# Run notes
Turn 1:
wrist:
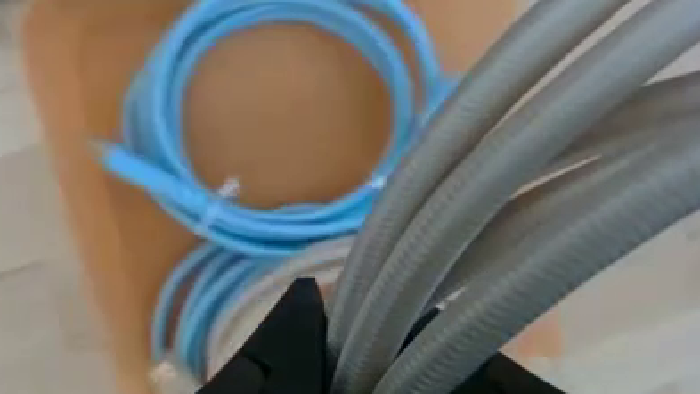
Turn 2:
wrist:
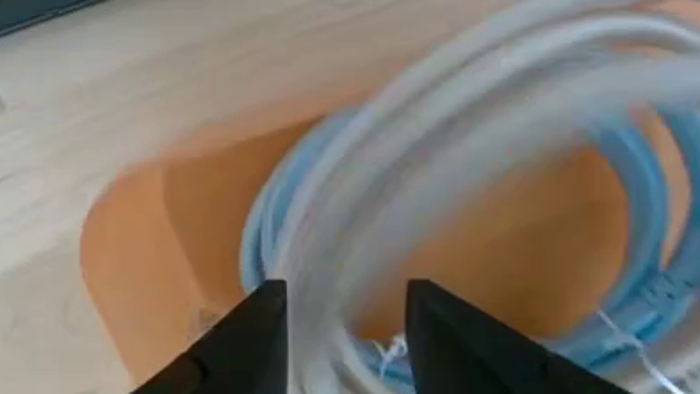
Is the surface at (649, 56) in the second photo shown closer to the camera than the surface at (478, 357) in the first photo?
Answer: no
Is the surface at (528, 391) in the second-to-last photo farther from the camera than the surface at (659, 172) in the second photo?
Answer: no
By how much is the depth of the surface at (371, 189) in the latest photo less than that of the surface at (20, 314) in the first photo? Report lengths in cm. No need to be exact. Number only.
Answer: 11
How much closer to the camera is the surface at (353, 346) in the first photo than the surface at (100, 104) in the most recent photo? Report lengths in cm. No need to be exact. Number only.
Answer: 9
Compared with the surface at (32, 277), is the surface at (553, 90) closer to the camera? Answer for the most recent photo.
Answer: yes
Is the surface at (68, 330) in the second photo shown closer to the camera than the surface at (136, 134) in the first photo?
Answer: yes
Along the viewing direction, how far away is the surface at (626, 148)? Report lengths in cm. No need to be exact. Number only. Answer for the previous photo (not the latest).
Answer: 6
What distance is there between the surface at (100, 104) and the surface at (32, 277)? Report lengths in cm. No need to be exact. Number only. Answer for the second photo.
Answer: 6
